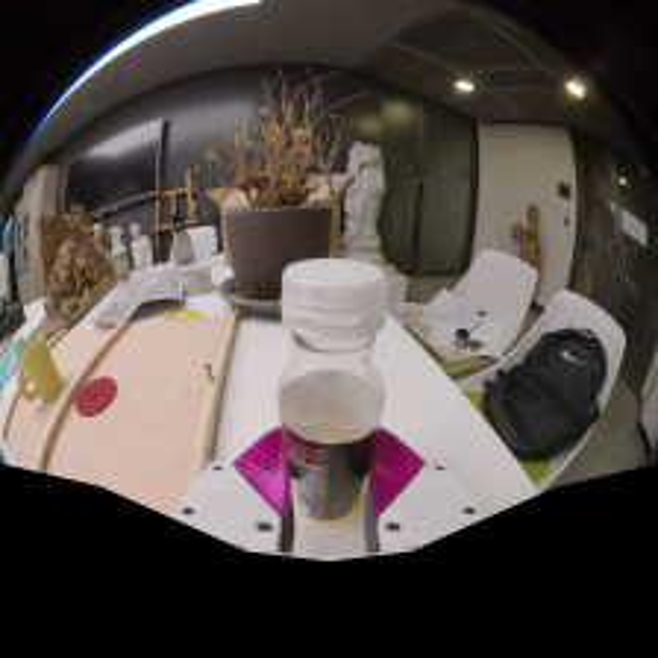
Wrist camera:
(1) closest to cam between the jar at pixel 330,383 and the white table at pixel 251,368? Use a full sentence.
Solution: Looking at the jar at pixel 330,383 and the white table at pixel 251,368, the camera sits closer to the jar.
(2) Estimate the real-world distance between the white table at pixel 251,368 and the point at 239,283. Use a full sentence.
Solution: The segment joining the white table at pixel 251,368 and the point at 239,283 has a length of 0.235 metres.
(3) I want to know how far the point at 456,210 is from the camera. Use a full sentence.
Solution: Relative to the camera, the point at 456,210 sits at a depth of 3.090 metres.
(4) In this photo, does the point at 497,345 lie less than 0.5 metres from the point the shot was taken from? Yes or no?
Solution: no
(5) Length of the straight line joining the jar at pixel 330,383 and the point at 497,345? Use a full sentence.
Solution: The segment joining the jar at pixel 330,383 and the point at 497,345 has a length of 1.069 metres.
(6) What is the Euclidean distance between the point at 456,210 and the point at 450,257? Use a full sentence.
Solution: From the point at 456,210 to the point at 450,257 it is 0.724 metres.
